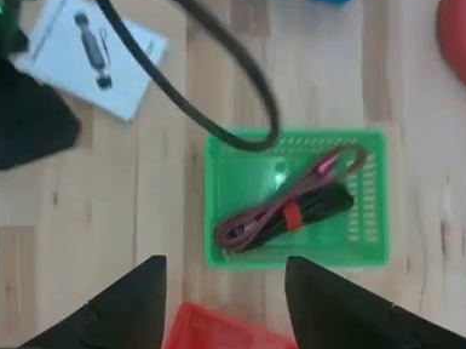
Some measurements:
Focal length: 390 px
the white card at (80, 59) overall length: 0.12 metres
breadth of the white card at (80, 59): 0.08 metres
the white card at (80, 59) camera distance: 0.36 metres
